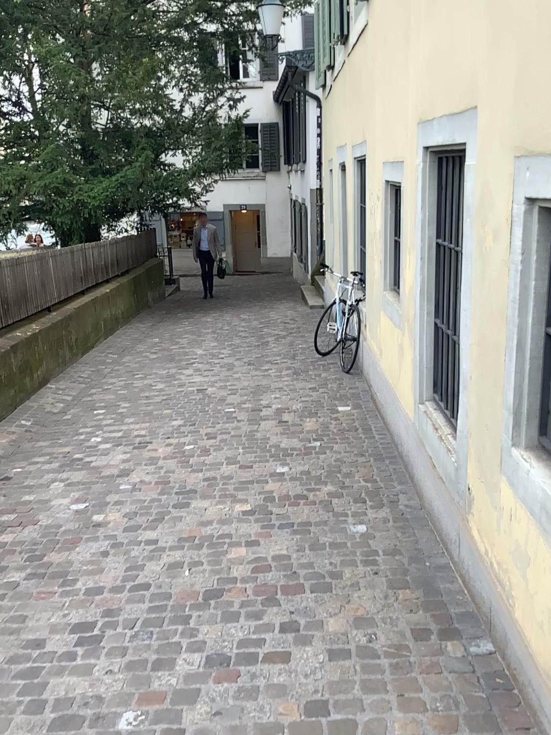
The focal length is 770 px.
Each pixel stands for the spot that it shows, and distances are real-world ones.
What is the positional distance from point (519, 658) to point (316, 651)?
0.70m

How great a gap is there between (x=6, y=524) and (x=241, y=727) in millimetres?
2290

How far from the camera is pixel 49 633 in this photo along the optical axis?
9.71 ft

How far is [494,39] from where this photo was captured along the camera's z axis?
2468 mm

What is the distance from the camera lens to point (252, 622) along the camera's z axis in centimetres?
291

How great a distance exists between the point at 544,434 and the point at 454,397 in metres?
1.24

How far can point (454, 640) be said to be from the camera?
2.69 metres

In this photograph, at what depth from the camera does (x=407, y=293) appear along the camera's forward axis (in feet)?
14.4

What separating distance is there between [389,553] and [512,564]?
1.03 metres

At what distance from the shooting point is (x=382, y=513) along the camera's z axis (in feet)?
13.1

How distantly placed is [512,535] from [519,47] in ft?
4.88

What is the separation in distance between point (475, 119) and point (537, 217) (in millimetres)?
671

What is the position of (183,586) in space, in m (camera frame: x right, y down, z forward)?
(-0.39, 0.93, 3.26)

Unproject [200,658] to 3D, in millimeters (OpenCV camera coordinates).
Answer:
(-263, 1031, 2693)

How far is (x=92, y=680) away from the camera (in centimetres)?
261

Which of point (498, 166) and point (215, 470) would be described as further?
point (215, 470)

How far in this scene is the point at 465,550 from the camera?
315 centimetres

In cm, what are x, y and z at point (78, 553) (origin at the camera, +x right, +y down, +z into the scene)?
(-95, 89, 368)

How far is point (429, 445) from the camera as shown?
403 centimetres
